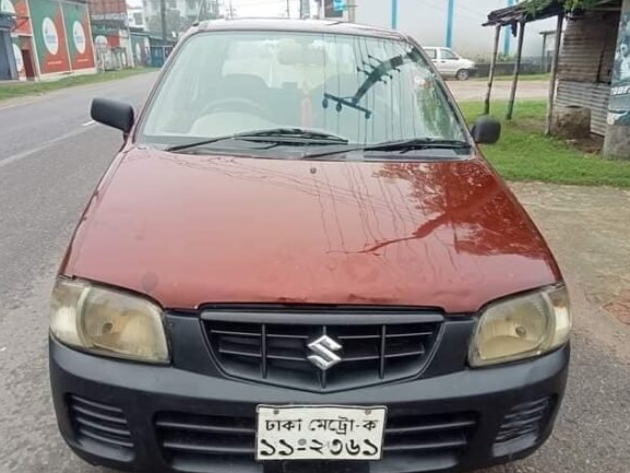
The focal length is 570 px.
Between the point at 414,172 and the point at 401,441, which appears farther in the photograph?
the point at 414,172

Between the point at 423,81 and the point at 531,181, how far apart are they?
4440 mm

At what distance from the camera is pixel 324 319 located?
1586 mm

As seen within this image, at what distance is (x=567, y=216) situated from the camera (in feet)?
18.3

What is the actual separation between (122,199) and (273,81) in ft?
3.99

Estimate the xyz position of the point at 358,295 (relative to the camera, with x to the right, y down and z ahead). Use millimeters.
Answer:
(122, 166, 1599)

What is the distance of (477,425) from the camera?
171 cm

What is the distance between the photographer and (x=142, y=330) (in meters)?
1.64

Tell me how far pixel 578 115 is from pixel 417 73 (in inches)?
319

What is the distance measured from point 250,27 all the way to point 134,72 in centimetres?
4013

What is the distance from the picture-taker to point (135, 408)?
1.60 metres

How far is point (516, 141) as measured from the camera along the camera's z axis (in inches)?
384

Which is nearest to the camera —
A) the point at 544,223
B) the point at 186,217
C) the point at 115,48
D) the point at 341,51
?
the point at 186,217

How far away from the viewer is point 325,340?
159 centimetres

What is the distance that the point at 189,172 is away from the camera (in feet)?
7.43

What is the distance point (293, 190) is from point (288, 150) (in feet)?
1.49

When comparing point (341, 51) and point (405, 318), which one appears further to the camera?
point (341, 51)

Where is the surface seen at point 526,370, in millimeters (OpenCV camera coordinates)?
(646, 410, 1749)

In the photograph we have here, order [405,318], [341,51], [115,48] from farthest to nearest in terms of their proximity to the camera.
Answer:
[115,48] > [341,51] > [405,318]

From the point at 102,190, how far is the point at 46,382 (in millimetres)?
1148

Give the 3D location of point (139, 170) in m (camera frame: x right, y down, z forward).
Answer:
(-0.70, -0.26, 2.26)

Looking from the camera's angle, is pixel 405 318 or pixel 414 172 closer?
pixel 405 318

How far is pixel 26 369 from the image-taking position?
2803 mm
